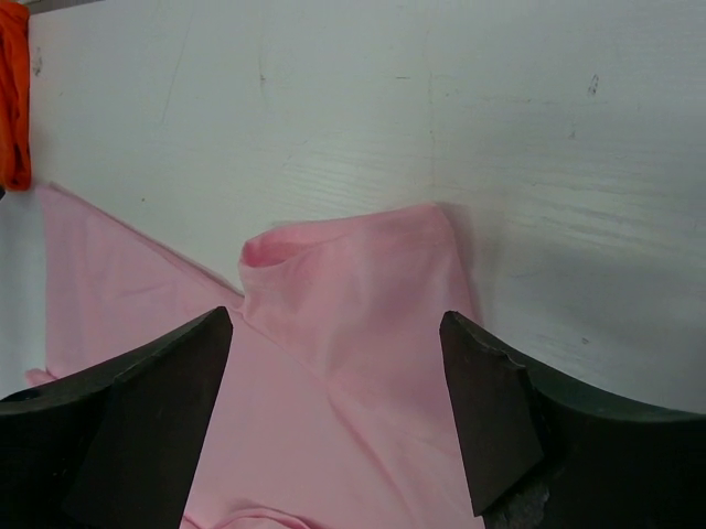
Q1. What is the distance between the camera and the spot at pixel (558,23)? Report lengths in millimeters. Number only.
A1. 172

Q2. Does the spot at pixel (686,457) lie beyond 90mm of the camera?
A2. No.

Q3. i need the depth for the spot at pixel (643,385)
Report lengths in millimeters. Number only.
A3. 168

Q4. If I drew a straight line from the spot at pixel (558,23) to the spot at pixel (188,140), how long would it be? Report lengths in millimeters. Number only.
A4. 262

